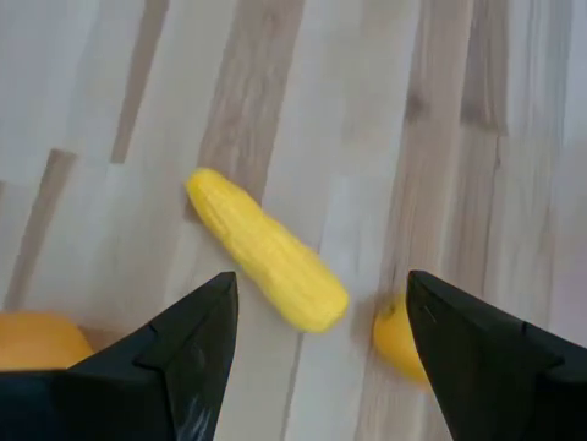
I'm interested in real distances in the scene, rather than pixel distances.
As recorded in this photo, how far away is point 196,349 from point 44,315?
6.67 inches

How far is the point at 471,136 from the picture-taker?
0.296 metres

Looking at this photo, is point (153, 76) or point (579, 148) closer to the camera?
point (153, 76)

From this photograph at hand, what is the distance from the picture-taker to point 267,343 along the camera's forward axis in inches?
9.68

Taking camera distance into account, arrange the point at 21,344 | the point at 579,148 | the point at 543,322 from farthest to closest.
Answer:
1. the point at 579,148
2. the point at 543,322
3. the point at 21,344

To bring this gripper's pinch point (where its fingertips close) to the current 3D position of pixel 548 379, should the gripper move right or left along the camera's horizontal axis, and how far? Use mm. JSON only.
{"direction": "right", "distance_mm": 28}

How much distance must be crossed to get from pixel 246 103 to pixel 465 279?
0.193 metres

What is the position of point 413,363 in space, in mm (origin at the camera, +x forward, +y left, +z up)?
(217, -66, -78)

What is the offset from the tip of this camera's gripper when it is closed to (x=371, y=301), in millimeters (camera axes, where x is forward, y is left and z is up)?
(153, -42, -34)

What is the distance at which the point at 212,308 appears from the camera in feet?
0.266

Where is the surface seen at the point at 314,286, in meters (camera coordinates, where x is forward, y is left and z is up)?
(0.222, -0.012, -0.036)

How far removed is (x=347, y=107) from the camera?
28.2 centimetres

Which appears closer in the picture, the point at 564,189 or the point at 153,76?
the point at 153,76

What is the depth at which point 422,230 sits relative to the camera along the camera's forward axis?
0.277 meters

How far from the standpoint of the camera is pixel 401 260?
0.271m

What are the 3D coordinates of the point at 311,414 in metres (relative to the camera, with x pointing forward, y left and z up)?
(0.243, -0.011, -0.120)

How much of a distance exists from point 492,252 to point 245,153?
0.187 meters

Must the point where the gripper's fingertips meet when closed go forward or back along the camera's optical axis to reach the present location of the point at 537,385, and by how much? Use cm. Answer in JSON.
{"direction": "back", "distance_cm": 5.0}

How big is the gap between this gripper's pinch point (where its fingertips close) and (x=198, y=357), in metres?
0.045

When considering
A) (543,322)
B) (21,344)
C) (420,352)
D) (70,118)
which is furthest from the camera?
(543,322)

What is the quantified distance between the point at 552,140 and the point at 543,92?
3.9cm

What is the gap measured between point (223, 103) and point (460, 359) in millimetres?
229

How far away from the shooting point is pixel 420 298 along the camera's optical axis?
9.7 centimetres

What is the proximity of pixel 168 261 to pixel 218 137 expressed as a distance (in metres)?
0.086

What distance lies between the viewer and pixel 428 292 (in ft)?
0.301

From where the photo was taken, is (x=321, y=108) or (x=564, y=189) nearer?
(x=321, y=108)

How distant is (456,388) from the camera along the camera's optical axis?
0.081m
